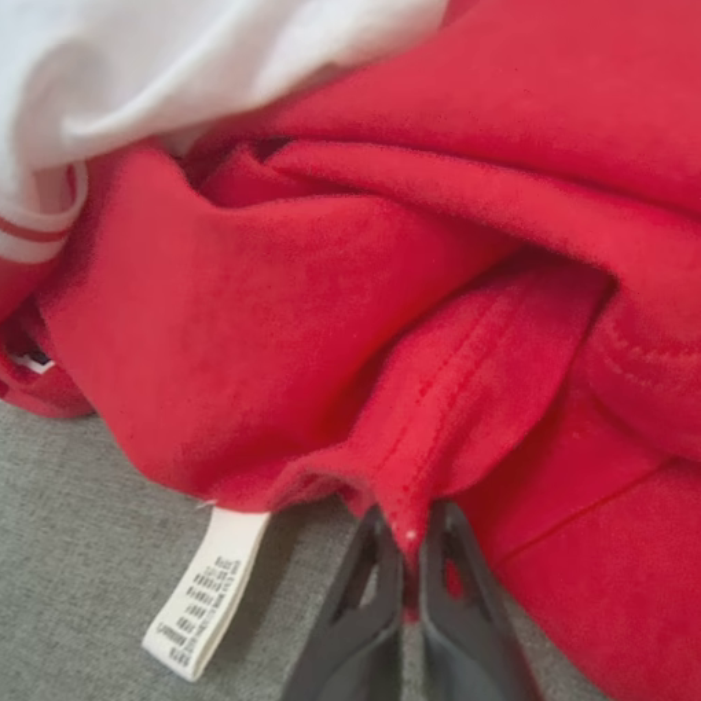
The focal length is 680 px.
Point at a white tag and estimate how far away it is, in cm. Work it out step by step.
Location: (182, 638)
Opposite edges: (167, 666), (249, 515)
Size in pixels = sqrt((249 - 167)**2 + (666 - 515)**2) = 172 px
True size ~ 3.3 cm
Depth = focal length * true size / size in pixels = 680 * 3.3 / 172 = 13.0 cm
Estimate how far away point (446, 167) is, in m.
0.115
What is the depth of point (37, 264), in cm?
15.1
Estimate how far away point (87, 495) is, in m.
0.173
